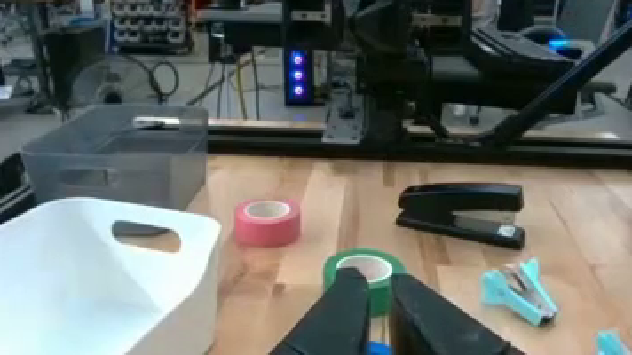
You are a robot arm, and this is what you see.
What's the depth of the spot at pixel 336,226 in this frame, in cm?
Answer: 56.2
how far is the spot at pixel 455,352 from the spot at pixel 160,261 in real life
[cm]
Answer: 35.3
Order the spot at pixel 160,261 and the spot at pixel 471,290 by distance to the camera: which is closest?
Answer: spot at pixel 160,261
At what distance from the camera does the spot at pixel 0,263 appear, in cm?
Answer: 36.2
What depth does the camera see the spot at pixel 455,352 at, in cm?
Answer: 7.3
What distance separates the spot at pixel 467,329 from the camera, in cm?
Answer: 7.9
